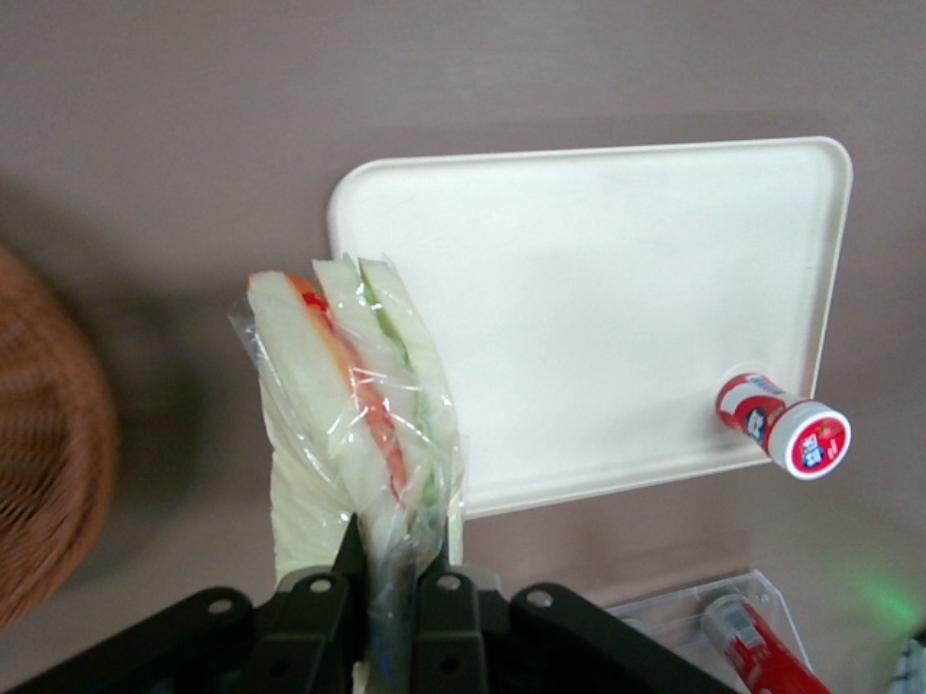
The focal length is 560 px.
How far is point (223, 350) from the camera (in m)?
0.365
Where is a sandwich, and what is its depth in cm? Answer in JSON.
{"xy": [355, 412], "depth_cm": 14.0}
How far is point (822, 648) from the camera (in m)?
0.607
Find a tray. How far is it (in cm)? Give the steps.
Pixel: (608, 276)
Endpoints: (587, 150), (605, 493)
Apparent size = sqrt((605 - 587)^2 + (493 - 150)^2) = 343 px
Real size: about 27.4 cm
Distance from the camera = focal length * real size / apparent size = 560 * 27.4 / 343 = 44.7 cm
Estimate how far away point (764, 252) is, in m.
0.433
